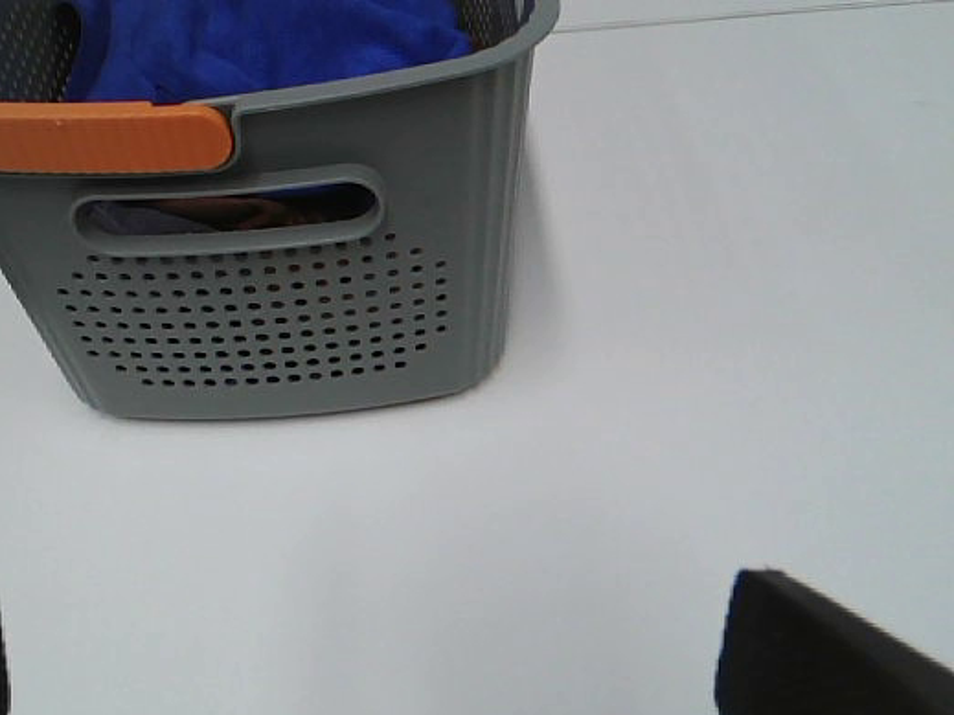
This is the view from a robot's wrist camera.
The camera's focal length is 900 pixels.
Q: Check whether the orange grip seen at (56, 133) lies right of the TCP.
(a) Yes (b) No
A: b
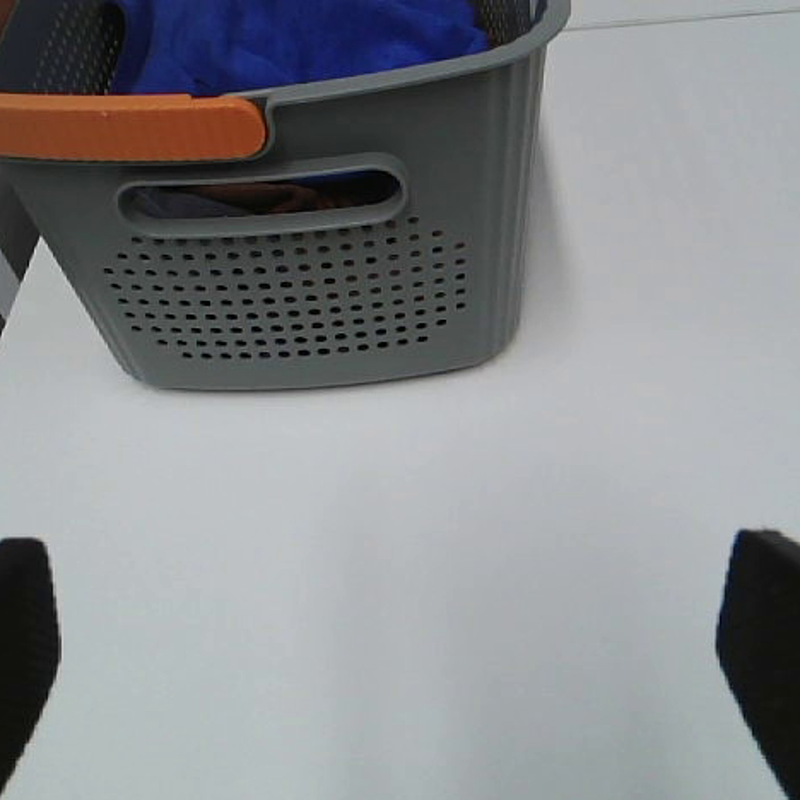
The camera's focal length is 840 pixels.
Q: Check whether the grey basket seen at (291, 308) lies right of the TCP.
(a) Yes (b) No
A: b
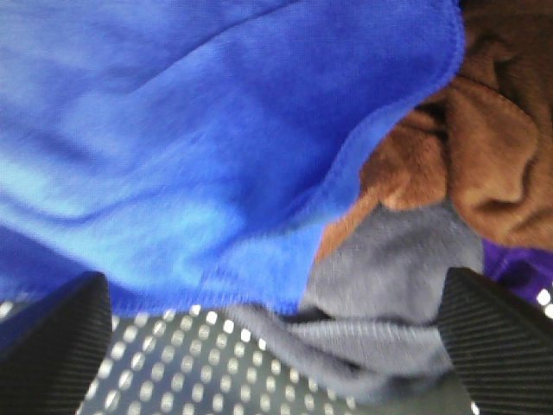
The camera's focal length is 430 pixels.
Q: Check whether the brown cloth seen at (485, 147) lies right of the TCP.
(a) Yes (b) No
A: a
